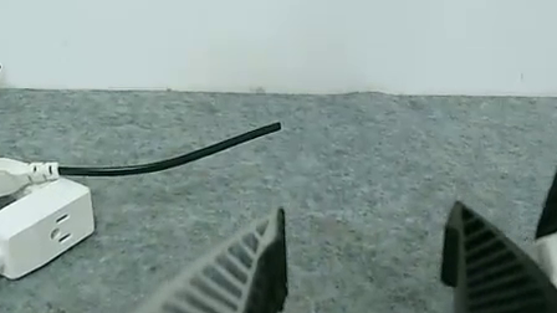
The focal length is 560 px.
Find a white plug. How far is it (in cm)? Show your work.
Location: (50, 217)
Opposite edges: (16, 200), (54, 257)
Apparent size = sqrt((54 - 16)^2 + (257 - 200)^2) = 69 px
Physical size ≈ 3.4 cm
Depth = focal length * physical size / apparent size = 560 * 3.4 / 69 = 27.6 cm
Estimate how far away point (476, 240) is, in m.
0.11
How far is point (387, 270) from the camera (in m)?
0.34
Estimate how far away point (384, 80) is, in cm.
53.5
